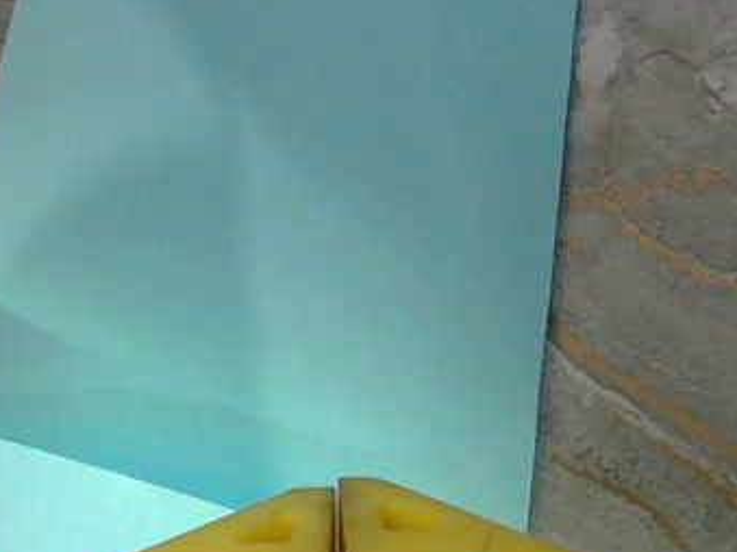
the depth at the paper at (246, 272), in inches? Round it. Number only. Answer: 5
gripper has to go right for the paper at (246, 272)? Answer: No.
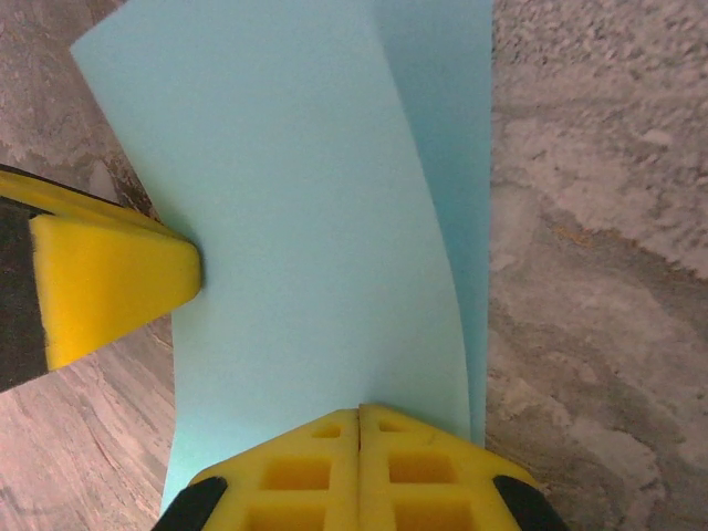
the depth at the paper at (257, 115), in inches? Round it. Number only. Answer: 4
gripper has to go right for the paper at (257, 115)? Answer: No.
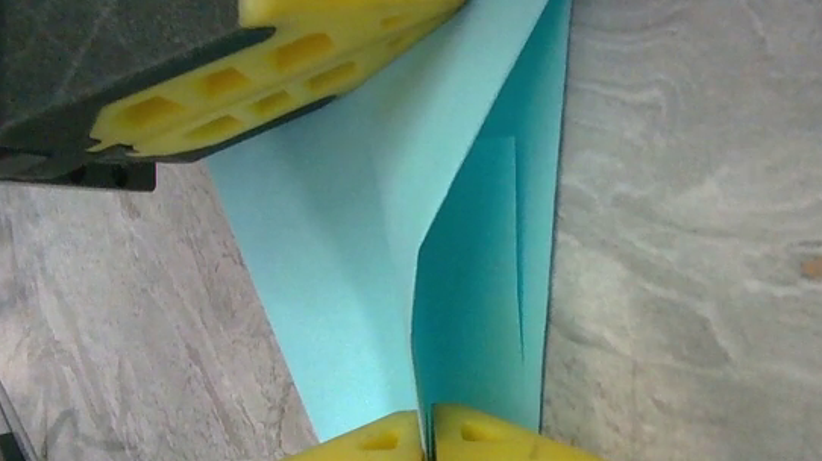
the depth at the light-blue paper plane, in inches? Round it. Number only. Answer: 4
